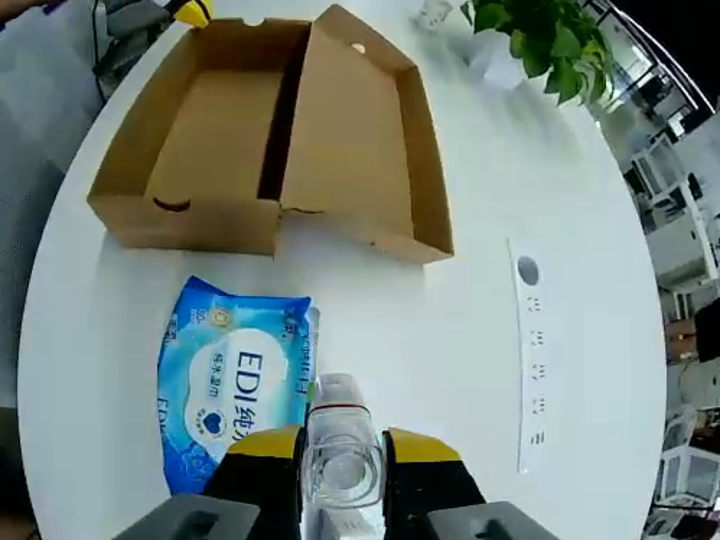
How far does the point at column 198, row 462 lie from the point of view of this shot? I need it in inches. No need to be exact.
7in.
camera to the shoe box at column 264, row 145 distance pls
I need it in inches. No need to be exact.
12in.
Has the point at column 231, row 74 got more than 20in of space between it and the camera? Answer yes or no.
No.
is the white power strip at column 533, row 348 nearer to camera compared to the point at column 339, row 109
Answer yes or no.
No.
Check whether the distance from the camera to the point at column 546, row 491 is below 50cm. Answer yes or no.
Yes.
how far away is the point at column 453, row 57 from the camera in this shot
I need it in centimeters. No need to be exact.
52cm.
